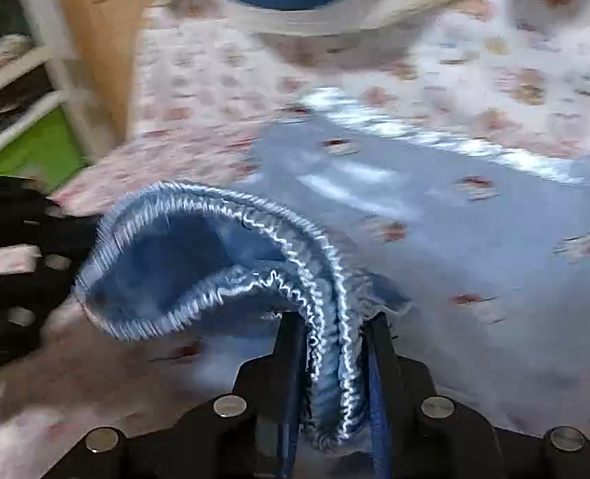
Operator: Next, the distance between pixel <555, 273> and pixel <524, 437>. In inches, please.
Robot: approx. 6.0 in
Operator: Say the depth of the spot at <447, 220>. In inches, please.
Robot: approx. 9.7 in
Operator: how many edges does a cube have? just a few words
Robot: 12 edges
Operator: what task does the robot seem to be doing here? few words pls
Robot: handling a piece of fabric
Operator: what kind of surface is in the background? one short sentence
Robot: It's a pale surface with a reddish floral pattern.
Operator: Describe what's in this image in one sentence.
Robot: A black gripper is pinching a blue piece of cloth with pale stitched edges, with a see-through bluish sheet with a shiny edge and a floral-patterned surface behind it.
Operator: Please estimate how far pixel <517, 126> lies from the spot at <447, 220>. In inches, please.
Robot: approx. 6.8 in
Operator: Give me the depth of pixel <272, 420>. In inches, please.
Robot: approx. 3.0 in
